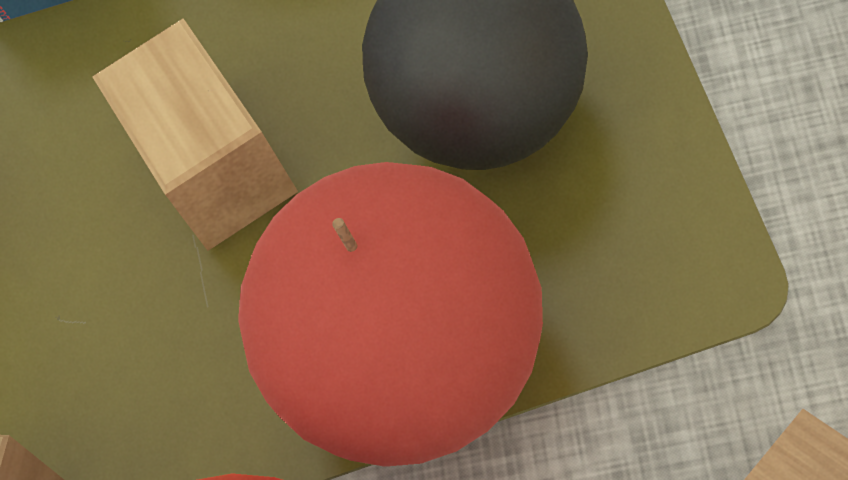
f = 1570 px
measured depth of the ball: 14.5 in
the block near 195,135 → the ball near 474,76 length: 3.1 in
breadth of the block near 195,135: 1.1 in
the block near 195,135 measured length: 2.2 in
